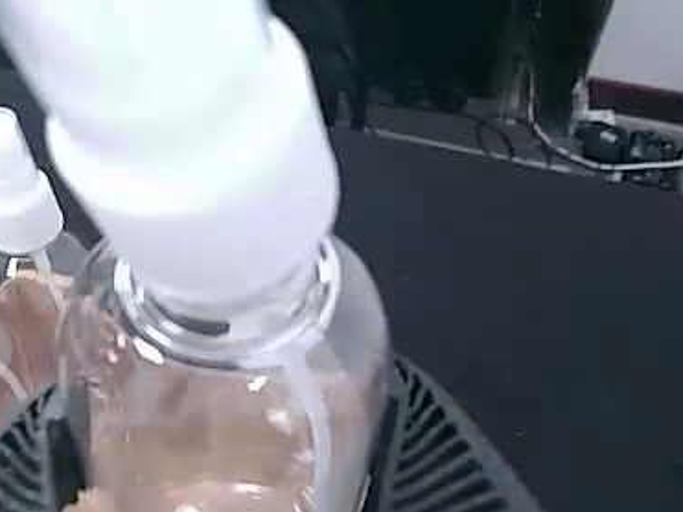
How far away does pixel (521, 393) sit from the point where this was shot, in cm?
About 34.2cm from the camera.
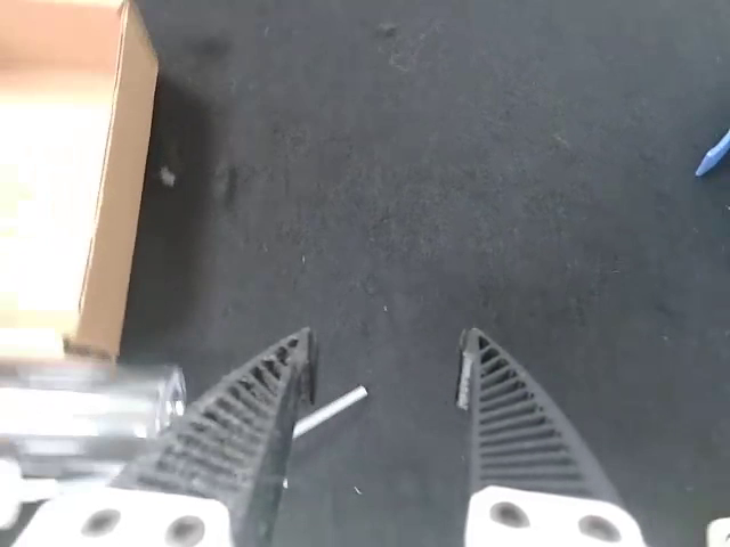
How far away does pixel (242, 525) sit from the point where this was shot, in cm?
About 7.8cm from the camera.
